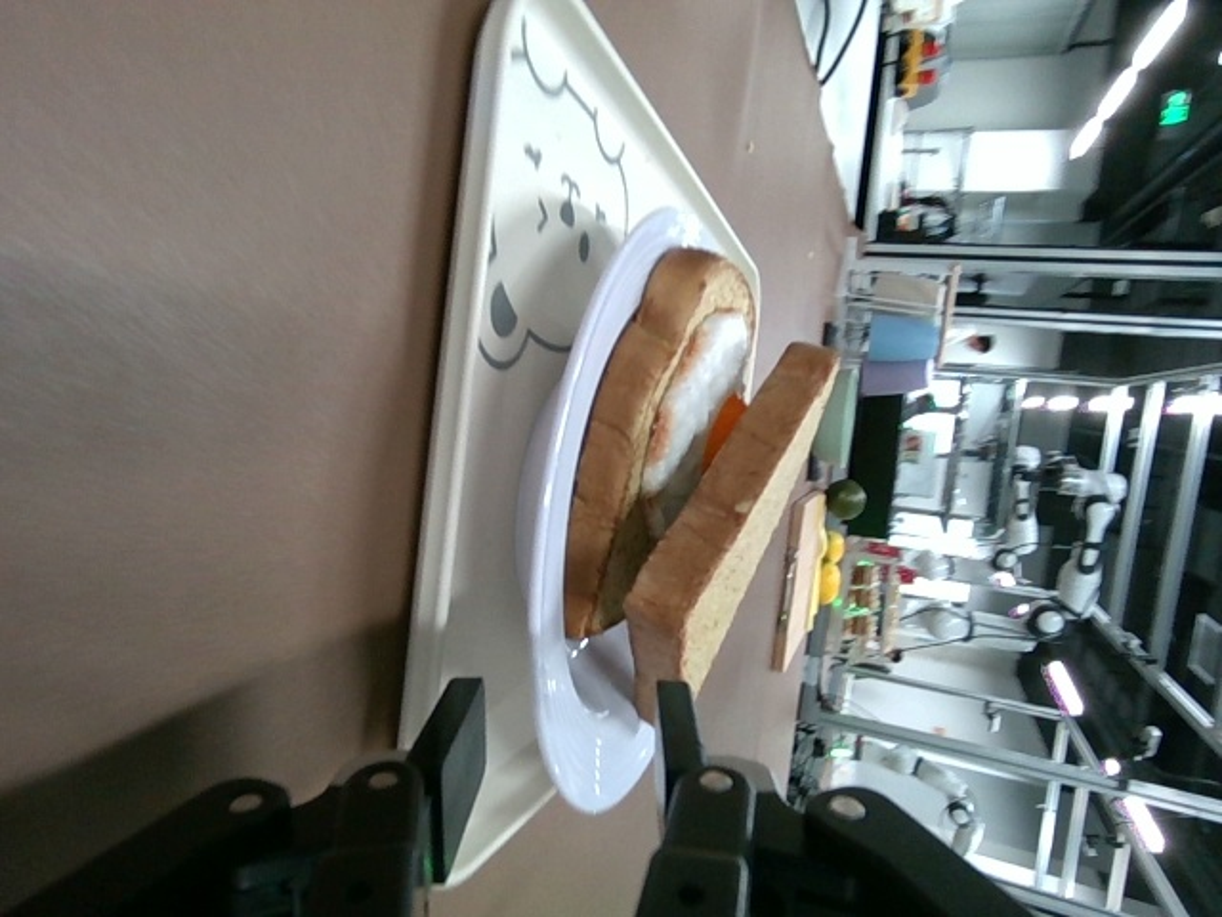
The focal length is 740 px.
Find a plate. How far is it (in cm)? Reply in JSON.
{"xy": [596, 744], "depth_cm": 23.9}
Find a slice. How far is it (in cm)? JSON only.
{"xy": [684, 597], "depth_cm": 21.5}
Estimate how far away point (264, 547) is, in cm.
15.4
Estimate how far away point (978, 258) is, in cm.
131.1
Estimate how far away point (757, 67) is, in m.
0.50
